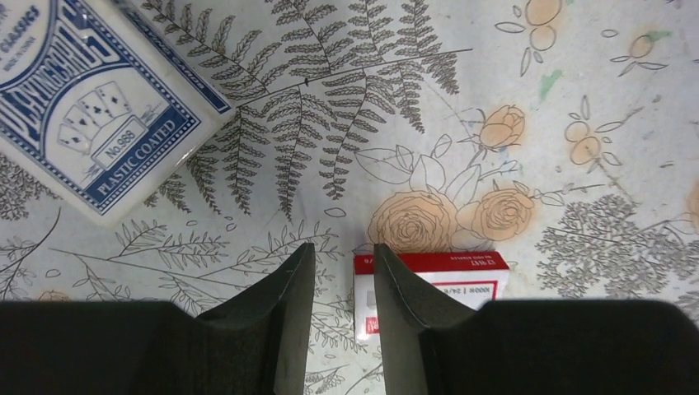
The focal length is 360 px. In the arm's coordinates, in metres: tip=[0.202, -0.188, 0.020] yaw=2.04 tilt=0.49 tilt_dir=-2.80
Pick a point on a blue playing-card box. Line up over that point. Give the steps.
Blue playing-card box: at (91, 108)
Going straight down, the gripper lands at: (344, 234)
Offset right in the picture ≈ -0.083 m
Offset up in the picture ≈ 0.059 m
Picture right, in the arm's axes = (cos(yaw), sin(yaw)) = (cos(2.04), sin(2.04)) = (-0.452, 0.892)
Picture up, in the arm's axes = (-sin(yaw), cos(yaw)) = (-0.892, -0.452)
Move = offset right · picture right + offset up · picture up = -0.083 · (-0.452, 0.892) + 0.059 · (-0.892, -0.452) = (-0.015, -0.101) m
Goal = tip + move = (0.202, -0.188) + (-0.015, -0.101) = (0.187, -0.289) m
Distance to move = √((-0.015)² + (-0.101)²) = 0.102 m
Lined up before the move (within 0.02 m)? 0.102 ≥ 0.02, so no
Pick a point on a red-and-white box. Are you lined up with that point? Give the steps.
Red-and-white box: at (463, 276)
Going straight down, the gripper lands at: (344, 234)
Offset right in the picture ≈ 0.051 m
Offset up in the picture ≈ -0.015 m
Picture right, in the arm's axes = (cos(yaw), sin(yaw)) = (cos(2.04), sin(2.04)) = (-0.452, 0.892)
Picture up, in the arm's axes = (-sin(yaw), cos(yaw)) = (-0.892, -0.452)
Move = offset right · picture right + offset up · picture up = 0.051 · (-0.452, 0.892) + (-0.015) · (-0.892, -0.452) = (-0.010, 0.052) m
Goal = tip + move = (0.202, -0.188) + (-0.010, 0.052) = (0.192, -0.136) m
Distance to move = √((-0.010)² + 0.052²) = 0.053 m
Lined up (within 0.02 m)? 0.053 ≥ 0.02, so no
